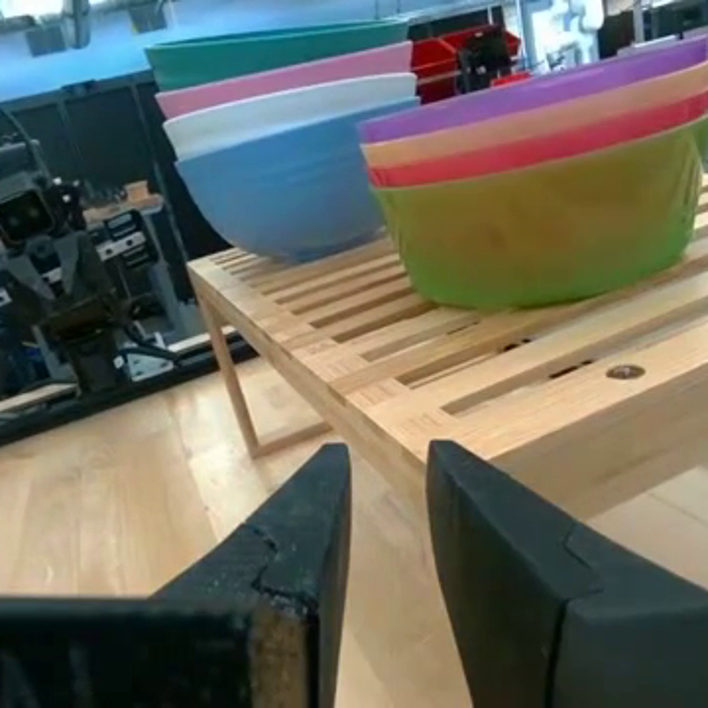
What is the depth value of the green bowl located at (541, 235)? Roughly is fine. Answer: It's roughly 0.19 m from the lens.
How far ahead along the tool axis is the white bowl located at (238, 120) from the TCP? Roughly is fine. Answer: About 0.25 m, forward only.
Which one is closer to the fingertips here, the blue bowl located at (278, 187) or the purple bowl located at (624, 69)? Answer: That would be the purple bowl.
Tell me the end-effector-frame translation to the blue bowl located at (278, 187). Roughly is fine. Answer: It's 0.03 m to the left, 0.02 m up and 0.24 m forward.
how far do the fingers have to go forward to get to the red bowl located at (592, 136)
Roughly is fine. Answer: The red bowl located at (592, 136): 0.09 m.
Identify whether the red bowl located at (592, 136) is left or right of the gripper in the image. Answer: right
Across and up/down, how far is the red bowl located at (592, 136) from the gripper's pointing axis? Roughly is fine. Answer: The sideways and vertical offset from the gripper's axis to the red bowl located at (592, 136) is 0.06 m to the right and 0.05 m up.
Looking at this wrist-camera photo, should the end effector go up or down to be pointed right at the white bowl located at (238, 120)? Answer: The gripper should go up.
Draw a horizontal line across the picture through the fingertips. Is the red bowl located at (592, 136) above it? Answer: Yes.
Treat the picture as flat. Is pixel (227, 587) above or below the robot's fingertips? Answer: Pixel (227, 587) appears below the robot's fingertips in the picture.
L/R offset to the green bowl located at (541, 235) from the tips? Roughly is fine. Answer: Roughly 0.05 m to the right.
